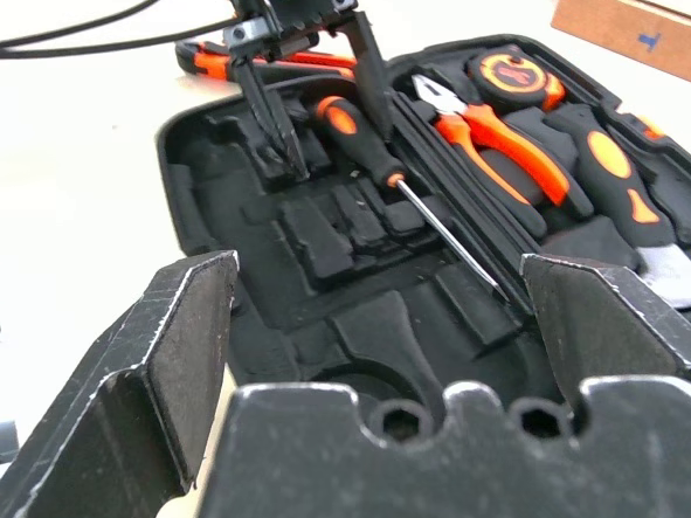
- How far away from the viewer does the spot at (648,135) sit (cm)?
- Roughly 29.1 cm from the viewpoint.
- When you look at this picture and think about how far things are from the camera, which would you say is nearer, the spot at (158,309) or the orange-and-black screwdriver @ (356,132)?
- The nearer one is the spot at (158,309).
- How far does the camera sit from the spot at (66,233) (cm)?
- I'd say 26.1 cm.
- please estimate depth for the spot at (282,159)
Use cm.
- Its depth is about 27.3 cm.
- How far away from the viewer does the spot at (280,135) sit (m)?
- Close to 0.262 m.
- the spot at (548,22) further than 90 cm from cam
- No.
